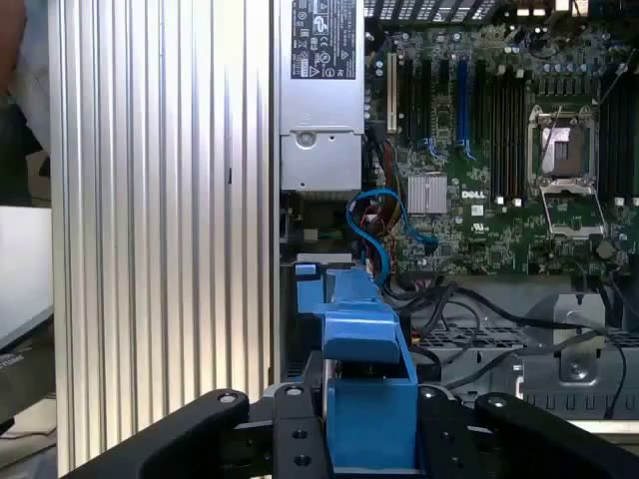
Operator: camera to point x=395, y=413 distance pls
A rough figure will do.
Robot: Point x=395, y=413 sits about 10 cm away.
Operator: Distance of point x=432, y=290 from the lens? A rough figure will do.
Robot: 45 cm.
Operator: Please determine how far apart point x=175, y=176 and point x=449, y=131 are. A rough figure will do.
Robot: About 32 cm apart.
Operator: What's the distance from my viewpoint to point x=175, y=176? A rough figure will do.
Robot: Around 47 cm.
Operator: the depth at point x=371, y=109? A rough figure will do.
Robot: Its depth is about 44 cm.
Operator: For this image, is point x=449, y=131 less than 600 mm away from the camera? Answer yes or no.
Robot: yes
